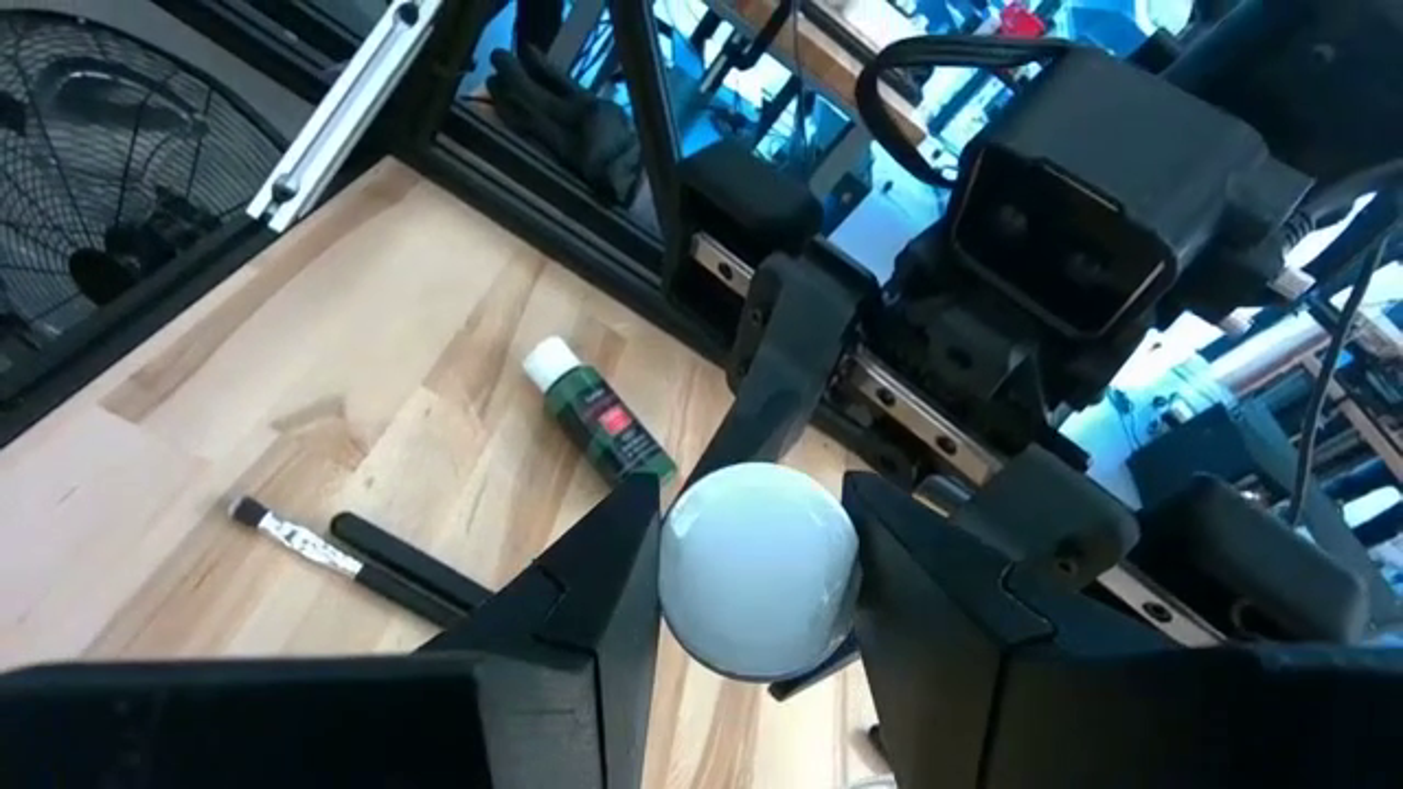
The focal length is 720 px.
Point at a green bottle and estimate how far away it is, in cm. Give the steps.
Pixel: (606, 430)
Edges: (572, 438), (619, 399)
Size in the image = √((619 - 572)² + (438 - 399)²) = 61 px
True size ≈ 3.2 cm
Depth = focal length · true size / size in the image = 720 · 3.2 / 61 = 37.8 cm
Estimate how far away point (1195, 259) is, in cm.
13.8
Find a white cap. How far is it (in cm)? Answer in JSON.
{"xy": [553, 360], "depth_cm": 38.2}
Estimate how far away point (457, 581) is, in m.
0.294
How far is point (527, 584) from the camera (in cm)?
7.1
